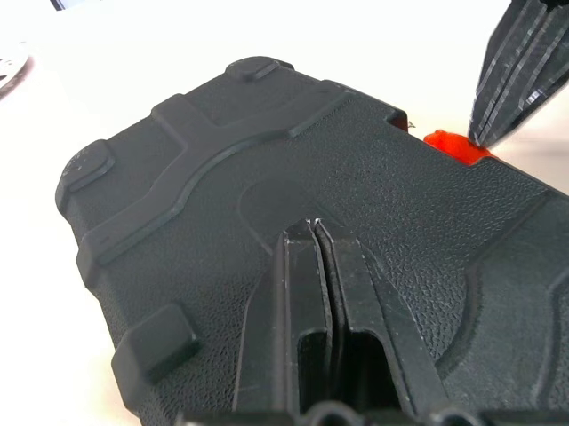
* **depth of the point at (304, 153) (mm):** 138
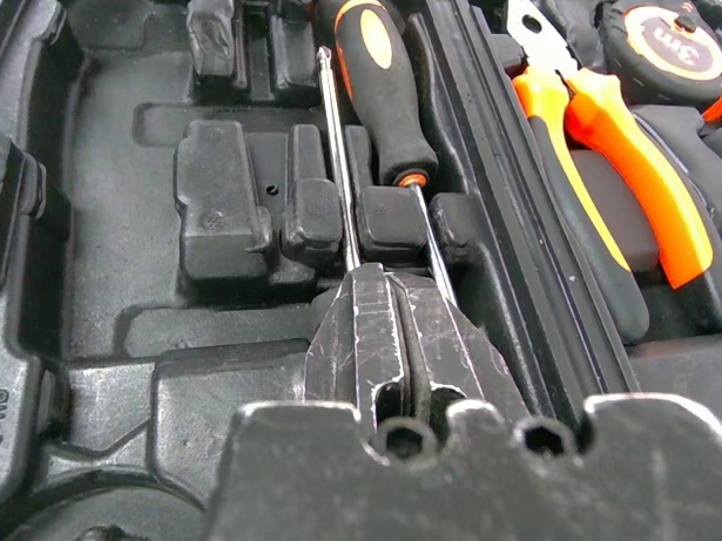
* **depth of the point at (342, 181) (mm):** 134
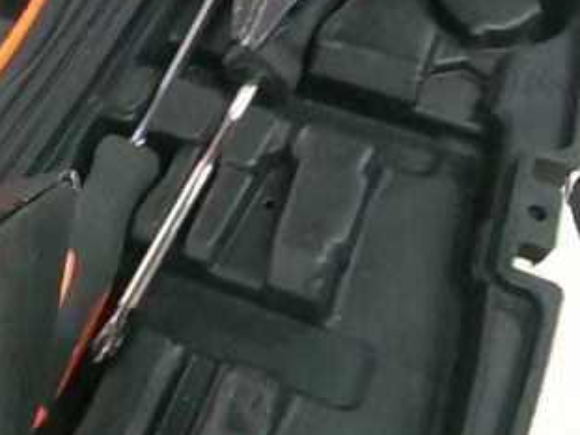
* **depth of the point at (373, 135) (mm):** 230
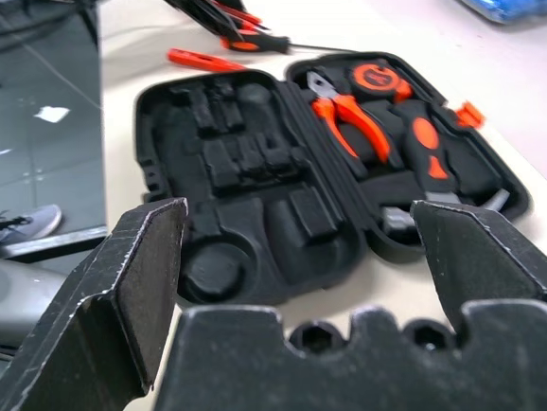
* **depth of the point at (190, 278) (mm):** 255
